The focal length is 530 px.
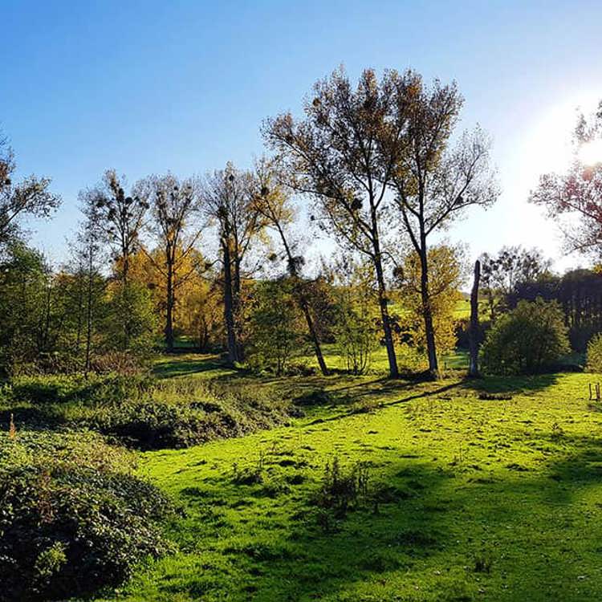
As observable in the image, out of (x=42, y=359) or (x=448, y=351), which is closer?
(x=42, y=359)

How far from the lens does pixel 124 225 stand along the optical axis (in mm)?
52375

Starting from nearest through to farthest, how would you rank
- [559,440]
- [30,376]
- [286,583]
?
[286,583] < [559,440] < [30,376]

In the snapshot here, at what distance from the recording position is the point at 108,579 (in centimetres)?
742

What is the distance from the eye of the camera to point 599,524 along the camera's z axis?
9.37m

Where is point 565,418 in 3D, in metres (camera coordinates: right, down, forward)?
(10.68, 4.75, 21.27)

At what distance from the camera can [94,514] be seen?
824cm

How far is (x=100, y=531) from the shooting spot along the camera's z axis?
7875 millimetres

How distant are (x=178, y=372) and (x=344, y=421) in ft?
66.6

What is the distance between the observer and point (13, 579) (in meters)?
7.01

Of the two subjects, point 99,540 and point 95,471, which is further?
point 95,471

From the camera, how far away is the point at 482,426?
19.0 metres

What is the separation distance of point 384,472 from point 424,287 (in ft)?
71.6

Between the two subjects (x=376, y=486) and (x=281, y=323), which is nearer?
(x=376, y=486)

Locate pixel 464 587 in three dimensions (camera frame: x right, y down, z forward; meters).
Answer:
(2.19, 3.85, 7.07)

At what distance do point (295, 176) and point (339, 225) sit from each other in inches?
176

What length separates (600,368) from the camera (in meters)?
33.9

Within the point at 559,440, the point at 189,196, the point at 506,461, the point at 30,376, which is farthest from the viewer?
the point at 189,196

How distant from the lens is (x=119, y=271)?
53938 millimetres

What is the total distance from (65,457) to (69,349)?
1990 cm

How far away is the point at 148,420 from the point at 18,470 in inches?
304

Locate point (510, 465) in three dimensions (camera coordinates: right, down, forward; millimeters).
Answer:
(5388, 4214, 13523)

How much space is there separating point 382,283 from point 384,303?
1228 mm
